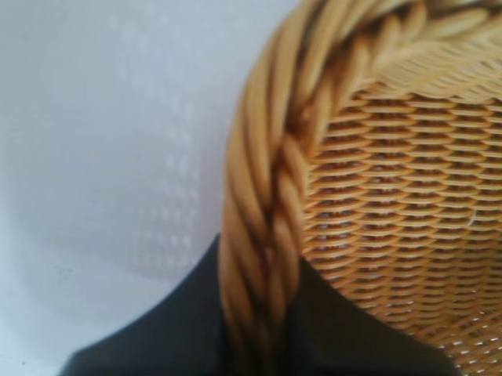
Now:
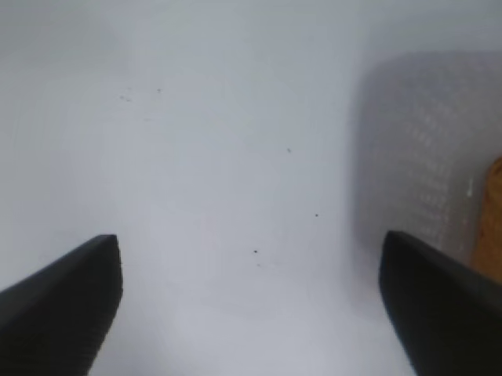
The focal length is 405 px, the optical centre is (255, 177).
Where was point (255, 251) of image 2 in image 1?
out of view
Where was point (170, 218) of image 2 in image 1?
out of view
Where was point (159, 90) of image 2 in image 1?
out of view
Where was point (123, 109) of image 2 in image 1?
out of view
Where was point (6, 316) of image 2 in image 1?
on the gripper
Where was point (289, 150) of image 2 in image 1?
out of view
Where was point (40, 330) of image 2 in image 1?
on the gripper
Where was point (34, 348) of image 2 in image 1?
on the gripper
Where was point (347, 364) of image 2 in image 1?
out of view
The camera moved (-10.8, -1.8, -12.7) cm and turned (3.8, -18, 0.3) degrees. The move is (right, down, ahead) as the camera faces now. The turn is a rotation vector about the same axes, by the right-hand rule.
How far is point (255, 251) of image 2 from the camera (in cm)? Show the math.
Same point in image 1: out of view, so can't triangulate
Estimated depth ≈ 29.7 cm
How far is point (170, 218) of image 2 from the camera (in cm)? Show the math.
Same point in image 1: out of view, so can't triangulate
Estimated depth ≈ 28.8 cm
